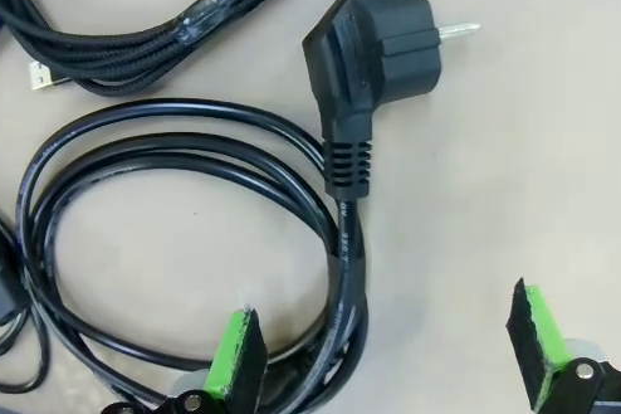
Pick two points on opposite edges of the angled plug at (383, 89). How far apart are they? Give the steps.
Actual size ≈ 3.9 cm
Endpoints: (315, 101), (438, 81)
Apparent size = √((438 − 315)² + (101 − 81)²) = 125 px
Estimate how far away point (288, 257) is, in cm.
18.8
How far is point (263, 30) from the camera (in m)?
0.16
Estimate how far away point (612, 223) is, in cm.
16.3
